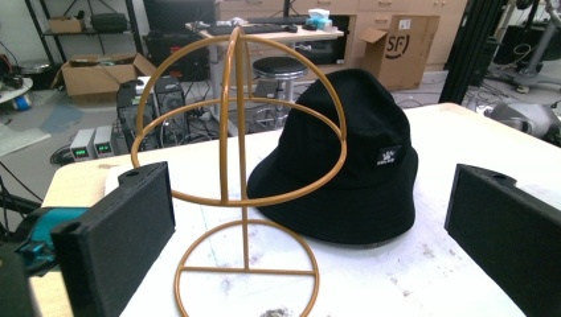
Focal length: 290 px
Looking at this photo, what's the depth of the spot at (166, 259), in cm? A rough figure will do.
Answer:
34 cm.
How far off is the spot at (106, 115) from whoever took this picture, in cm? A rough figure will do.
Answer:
214 cm, roughly.
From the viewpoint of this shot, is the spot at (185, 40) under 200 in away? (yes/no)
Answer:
yes
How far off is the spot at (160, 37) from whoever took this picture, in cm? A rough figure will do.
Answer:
It's roughly 259 cm from the lens.
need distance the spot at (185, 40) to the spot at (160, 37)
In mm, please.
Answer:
Roughly 225 mm in a straight line.
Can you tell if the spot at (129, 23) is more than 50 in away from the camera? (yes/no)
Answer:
yes
